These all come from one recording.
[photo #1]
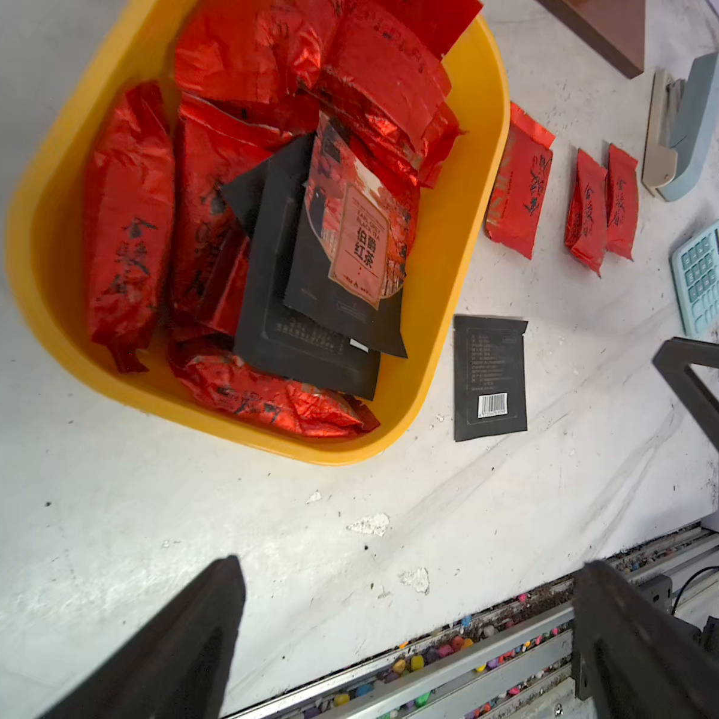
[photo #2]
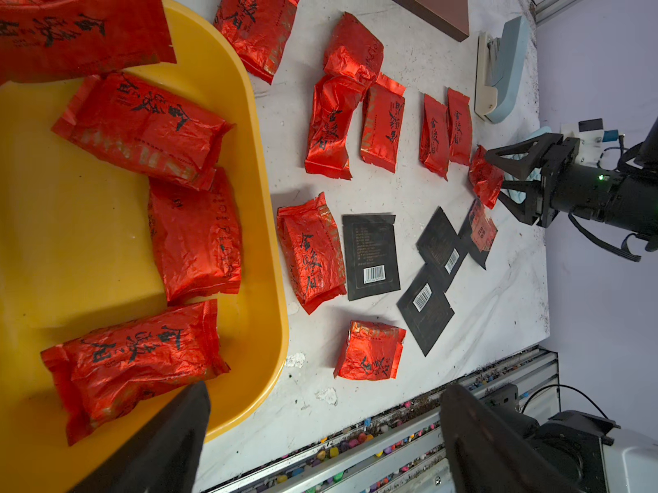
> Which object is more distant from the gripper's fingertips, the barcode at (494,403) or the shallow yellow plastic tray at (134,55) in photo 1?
The barcode.
